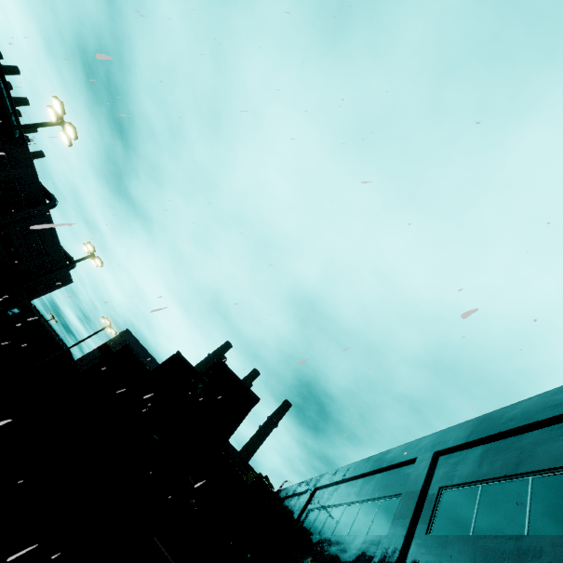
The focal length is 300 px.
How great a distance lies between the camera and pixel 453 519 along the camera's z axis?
813 cm

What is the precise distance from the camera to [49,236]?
47248 millimetres

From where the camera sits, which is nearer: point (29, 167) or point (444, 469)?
point (444, 469)

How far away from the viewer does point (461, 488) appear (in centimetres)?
871

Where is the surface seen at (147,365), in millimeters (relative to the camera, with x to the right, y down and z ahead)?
(-13895, 8649, 30523)

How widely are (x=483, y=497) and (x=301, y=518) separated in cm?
1309

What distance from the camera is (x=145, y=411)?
402 inches

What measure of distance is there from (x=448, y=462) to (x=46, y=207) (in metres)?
53.1

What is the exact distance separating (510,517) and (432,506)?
8.73ft

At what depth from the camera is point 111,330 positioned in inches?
1279

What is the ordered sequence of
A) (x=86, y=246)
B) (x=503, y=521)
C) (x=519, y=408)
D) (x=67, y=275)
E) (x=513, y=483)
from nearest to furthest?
(x=503, y=521) → (x=513, y=483) → (x=519, y=408) → (x=86, y=246) → (x=67, y=275)

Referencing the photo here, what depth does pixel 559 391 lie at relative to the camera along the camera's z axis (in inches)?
309

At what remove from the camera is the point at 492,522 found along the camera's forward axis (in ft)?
23.3

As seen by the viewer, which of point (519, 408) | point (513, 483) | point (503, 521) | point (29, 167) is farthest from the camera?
point (29, 167)

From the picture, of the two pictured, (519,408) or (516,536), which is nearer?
(516,536)

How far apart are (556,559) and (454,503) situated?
3440mm

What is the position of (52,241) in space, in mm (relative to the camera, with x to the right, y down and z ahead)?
(-37443, -6493, 48150)

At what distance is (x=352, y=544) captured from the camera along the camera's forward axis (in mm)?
11007

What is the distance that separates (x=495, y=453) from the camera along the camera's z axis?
8437mm

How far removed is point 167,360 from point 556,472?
596 inches

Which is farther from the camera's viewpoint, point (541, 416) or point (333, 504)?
point (333, 504)

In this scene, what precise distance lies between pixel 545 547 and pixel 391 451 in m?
8.17

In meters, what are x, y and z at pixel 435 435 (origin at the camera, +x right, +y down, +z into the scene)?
(5.80, 5.81, 11.30)
